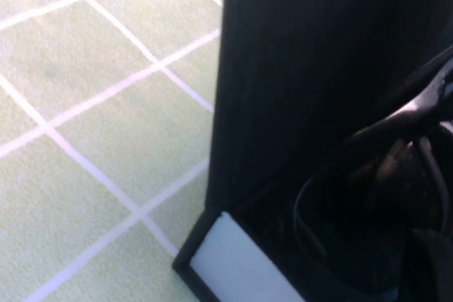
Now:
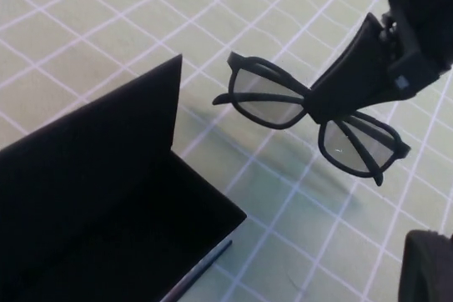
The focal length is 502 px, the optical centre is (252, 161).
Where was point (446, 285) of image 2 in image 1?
on the gripper
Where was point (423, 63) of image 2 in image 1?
moved
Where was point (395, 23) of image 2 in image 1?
moved
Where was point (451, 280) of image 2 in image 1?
on the gripper
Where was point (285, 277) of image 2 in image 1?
out of view
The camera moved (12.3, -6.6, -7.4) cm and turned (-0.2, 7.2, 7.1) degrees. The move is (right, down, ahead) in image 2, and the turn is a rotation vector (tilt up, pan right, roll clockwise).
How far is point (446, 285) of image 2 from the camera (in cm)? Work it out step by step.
In image 1: it moves with the camera, so can't triangulate
Estimated depth ≈ 6.7 cm
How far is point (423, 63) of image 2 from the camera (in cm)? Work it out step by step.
In image 1: it moved, so can't triangulate
Estimated depth ≈ 25.6 cm
